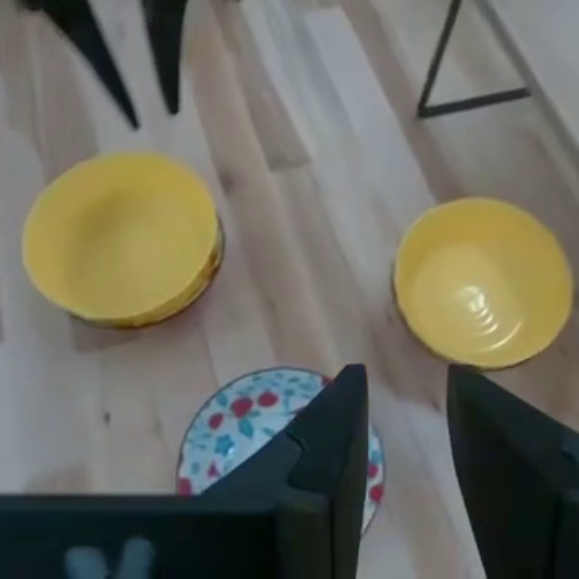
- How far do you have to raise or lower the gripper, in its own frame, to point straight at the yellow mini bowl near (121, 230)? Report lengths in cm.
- 3.5 centimetres down.
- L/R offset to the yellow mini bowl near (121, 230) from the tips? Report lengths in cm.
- 18.2 centimetres to the left.
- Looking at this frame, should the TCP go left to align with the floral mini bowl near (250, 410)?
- Yes.
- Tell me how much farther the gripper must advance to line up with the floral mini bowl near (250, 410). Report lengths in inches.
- 7.8 inches.
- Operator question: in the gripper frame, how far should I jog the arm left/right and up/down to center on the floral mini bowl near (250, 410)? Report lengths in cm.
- 8.2 centimetres to the left / 13.8 centimetres down.
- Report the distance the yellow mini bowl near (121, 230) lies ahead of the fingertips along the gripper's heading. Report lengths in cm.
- 27.1 centimetres.
